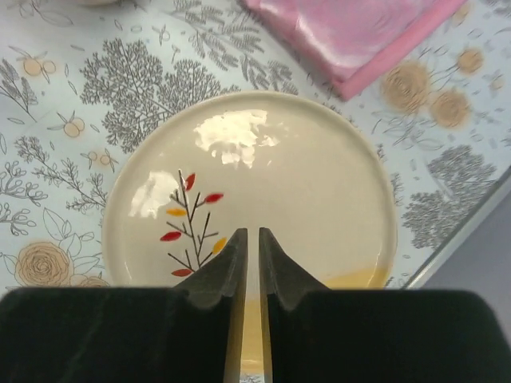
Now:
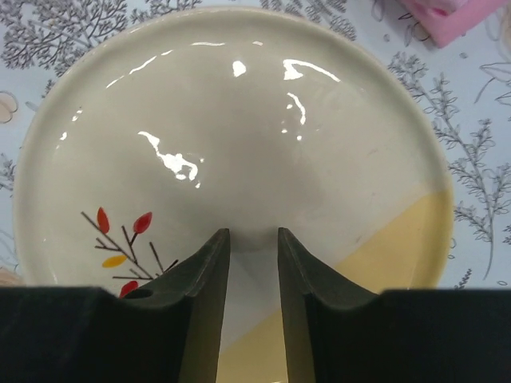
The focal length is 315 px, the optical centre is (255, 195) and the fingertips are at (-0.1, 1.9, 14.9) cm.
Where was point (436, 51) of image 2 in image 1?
[345, 103]
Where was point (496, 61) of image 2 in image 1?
[380, 110]
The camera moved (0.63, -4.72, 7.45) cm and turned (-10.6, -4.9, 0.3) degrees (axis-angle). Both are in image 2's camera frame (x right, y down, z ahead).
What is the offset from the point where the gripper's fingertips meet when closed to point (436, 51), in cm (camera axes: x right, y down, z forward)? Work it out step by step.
In image 1: (345, 103)
Lens distortion: small
Corrected for the turn = (345, 103) rotated by (10.6, 4.9, -0.3) degrees = (383, 31)
Parallax in x = 383 - 436 = -53 px
Pixels from centre = 383 - 255 = 128 px
Depth = (focal length × move right - pixels from centre × move ahead) / parallax = (315 × 0.63 - 128 × 7.45) / (-53) = (198.45 - 953.6) / (-53) = -755.15 / (-53) = 14.2 cm
Right of the camera = (x - centre x) × depth / focal length = (436 - 255) × 14.2 / 315 = 8.2 cm
Down from the camera = (y - centre y) × depth / focal length = (51 - 195) × 14.2 / 315 = -6.5 cm
Offset = (right, down, depth) - fingertips = (8.2, -6.5, 14.2) - (-0.1, 1.9, 14.9) = (8.3, -8.4, -0.7) cm
Between the fingers? no
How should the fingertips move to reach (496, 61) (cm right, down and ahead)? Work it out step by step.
In image 1: (380, 110)
Lens distortion: small
Corrected for the turn = (380, 110) rotated by (10.6, 4.9, -0.3) degrees = (422, 37)
Parallax in x = 422 - 496 = -74 px
Pixels from centre = 422 - 255 = 167 px
Depth = (focal length × move right - pixels from centre × move ahead) / parallax = (315 × 0.63 - 167 × 7.45) / (-74) = (198.45 - 1244.15) / (-74) = -1045.7 / (-74) = 14.1 cm
Right of the camera ≈ 10.9 cm
Down from the camera ≈ -6.1 cm
Offset = (right, down, depth) - fingertips = (10.9, -6.1, 14.1) - (-0.1, 1.9, 14.9) = (11.0, -8.0, -0.8) cm
Between the fingers? no
